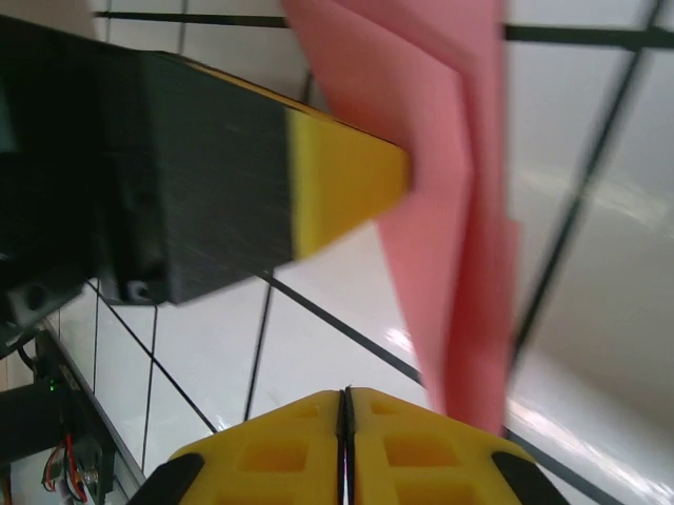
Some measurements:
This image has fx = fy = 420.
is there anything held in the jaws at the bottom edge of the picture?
no, those jaws look closed with nothing between them.
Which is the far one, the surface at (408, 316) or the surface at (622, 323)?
The surface at (408, 316)
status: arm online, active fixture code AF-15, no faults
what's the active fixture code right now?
AF-15
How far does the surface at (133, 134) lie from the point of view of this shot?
98 millimeters
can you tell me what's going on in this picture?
a black arm part with a yellow tip is up against a folded pink paper shape over a white surface with dark grid lines, with a yellow gripper at the bottom edge.
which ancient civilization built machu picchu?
the inca built machu picchu in the 15th century.
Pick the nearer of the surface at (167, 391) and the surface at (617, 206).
The surface at (617, 206)
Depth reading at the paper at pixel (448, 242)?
118 millimeters
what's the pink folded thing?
it looks like a folded piece of paper, probably a paper plane.
